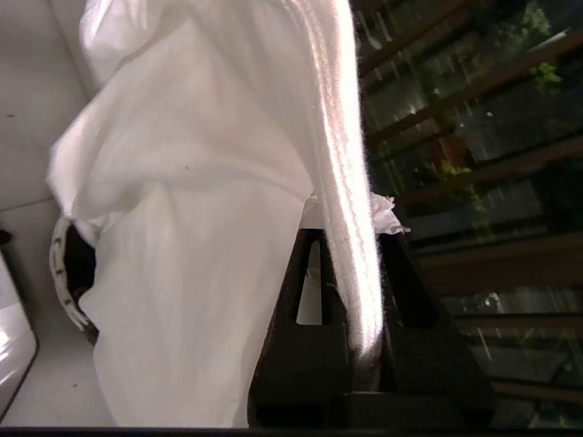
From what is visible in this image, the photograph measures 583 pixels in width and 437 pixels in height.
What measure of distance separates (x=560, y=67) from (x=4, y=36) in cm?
106.0

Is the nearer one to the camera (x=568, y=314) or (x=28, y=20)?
(x=568, y=314)

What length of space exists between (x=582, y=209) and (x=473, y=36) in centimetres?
31.5

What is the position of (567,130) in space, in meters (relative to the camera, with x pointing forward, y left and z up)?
(0.545, -0.400, 0.127)

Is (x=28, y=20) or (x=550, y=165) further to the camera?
(x=28, y=20)

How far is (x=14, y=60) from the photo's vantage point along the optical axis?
0.864 m

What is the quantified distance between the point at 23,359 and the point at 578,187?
2.772 feet

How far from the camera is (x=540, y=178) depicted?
0.581 metres

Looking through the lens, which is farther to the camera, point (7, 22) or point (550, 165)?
point (7, 22)

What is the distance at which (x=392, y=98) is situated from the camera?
2.414ft

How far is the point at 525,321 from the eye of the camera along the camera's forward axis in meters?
0.630

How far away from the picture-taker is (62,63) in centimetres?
91.6

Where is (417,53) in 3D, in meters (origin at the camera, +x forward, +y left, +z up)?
(0.681, -0.222, 0.292)

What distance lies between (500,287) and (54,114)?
967mm

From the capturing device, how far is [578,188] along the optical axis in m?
0.550

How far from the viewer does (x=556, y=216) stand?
0.579 metres

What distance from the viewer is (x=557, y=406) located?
62.8cm

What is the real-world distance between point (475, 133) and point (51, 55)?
36.01 inches

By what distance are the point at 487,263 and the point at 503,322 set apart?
0.356 feet

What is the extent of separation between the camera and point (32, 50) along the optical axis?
889 millimetres

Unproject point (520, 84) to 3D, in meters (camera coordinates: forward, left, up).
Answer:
(0.574, -0.347, 0.204)
